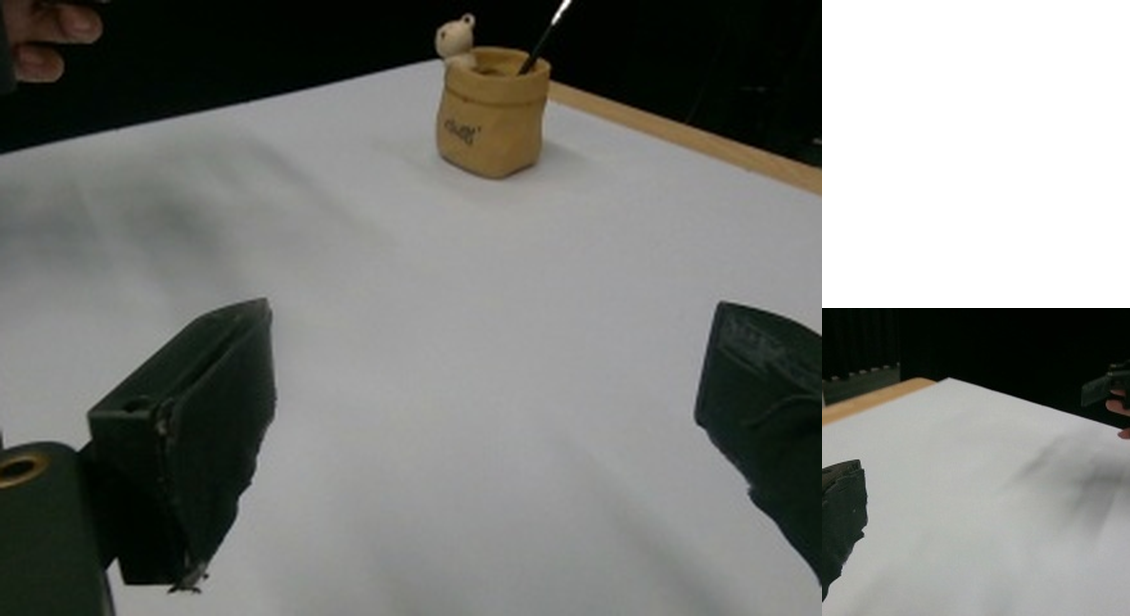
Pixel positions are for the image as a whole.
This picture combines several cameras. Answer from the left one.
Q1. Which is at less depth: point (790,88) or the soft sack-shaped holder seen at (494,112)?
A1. The soft sack-shaped holder seen at (494,112)

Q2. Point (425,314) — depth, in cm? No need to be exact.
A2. ~30 centimeters

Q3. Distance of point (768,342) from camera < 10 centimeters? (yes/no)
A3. Yes

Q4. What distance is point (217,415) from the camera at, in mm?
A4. ~76 millimeters

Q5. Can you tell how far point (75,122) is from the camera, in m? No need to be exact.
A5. ~1.02 meters

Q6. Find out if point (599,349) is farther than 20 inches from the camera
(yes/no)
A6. No

